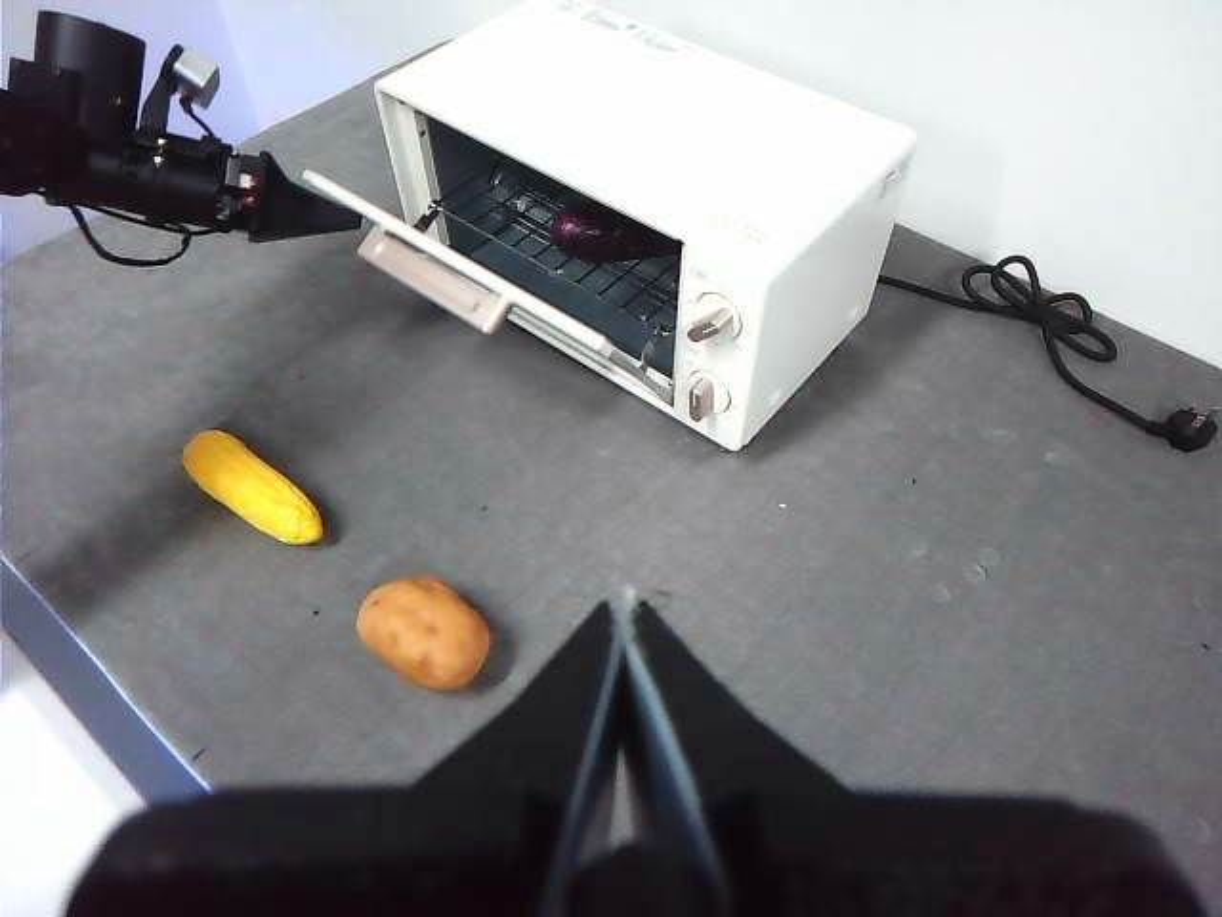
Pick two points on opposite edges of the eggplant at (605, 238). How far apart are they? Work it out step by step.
True size ≈ 8.6 cm
Opposite edges: (555, 218), (652, 257)
Size in the image = √((652 - 555)² + (257 - 218)²) = 105 px
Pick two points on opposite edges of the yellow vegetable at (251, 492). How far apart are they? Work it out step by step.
True size ≈ 4.1 cm
Opposite edges: (236, 512), (272, 467)
Size in the image = √((272 - 236)² + (512 - 467)²) = 58 px
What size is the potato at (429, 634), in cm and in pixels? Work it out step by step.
True size ≈ 8.8 cm
Opposite edges: (375, 589), (477, 673)
Size in the image = √((477 - 375)² + (673 - 589)²) = 132 px
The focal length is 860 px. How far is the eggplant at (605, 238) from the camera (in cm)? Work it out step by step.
Distance = focal length · true size / size in the image = 860 · 8.6 / 105 = 70.4 cm
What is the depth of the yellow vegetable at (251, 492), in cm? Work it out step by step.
Distance = focal length · true size / size in the image = 860 · 4.1 / 58 = 60.8 cm
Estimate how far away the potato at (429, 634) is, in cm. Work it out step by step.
Distance = focal length · true size / size in the image = 860 · 8.8 / 132 = 57.3 cm
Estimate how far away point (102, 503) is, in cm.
66.0
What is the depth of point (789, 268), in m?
0.55
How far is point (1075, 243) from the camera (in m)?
0.79
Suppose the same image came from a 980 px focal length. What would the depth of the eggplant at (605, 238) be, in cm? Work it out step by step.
Distance = focal length · true size / size in the image = 980 · 8.6 / 105 = 80.3 cm
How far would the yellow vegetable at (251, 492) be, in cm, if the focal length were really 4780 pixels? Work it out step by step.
Distance = focal length · true size / size in the image = 4780 · 4.1 / 58 = 337.9 cm
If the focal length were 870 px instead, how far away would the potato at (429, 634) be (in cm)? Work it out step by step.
Distance = focal length · true size / size in the image = 870 · 8.8 / 132 = 58.0 cm
